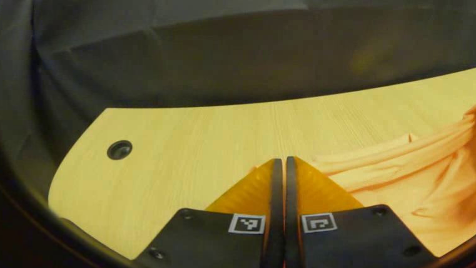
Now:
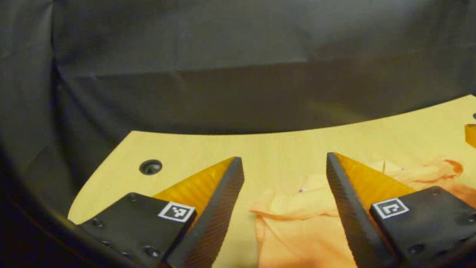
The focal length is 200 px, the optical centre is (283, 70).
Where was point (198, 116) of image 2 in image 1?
[177, 83]
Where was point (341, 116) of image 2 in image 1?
[348, 80]
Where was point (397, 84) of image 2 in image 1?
[409, 45]
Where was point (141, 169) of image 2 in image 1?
[109, 152]
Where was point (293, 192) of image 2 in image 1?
hidden
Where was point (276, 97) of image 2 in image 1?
[269, 55]
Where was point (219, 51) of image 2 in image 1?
[200, 2]
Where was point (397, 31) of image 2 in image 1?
out of view
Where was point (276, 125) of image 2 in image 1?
[270, 91]
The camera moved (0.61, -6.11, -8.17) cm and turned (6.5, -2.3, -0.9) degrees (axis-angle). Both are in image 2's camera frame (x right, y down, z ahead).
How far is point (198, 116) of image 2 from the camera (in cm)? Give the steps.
Match in image 1: (177, 83)
Lens distortion: too large to triangulate
Estimated depth ~ 47.9 cm
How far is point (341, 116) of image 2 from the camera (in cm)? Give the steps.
Match in image 1: (348, 80)
Lens distortion: too large to triangulate
Estimated depth ~ 49.1 cm
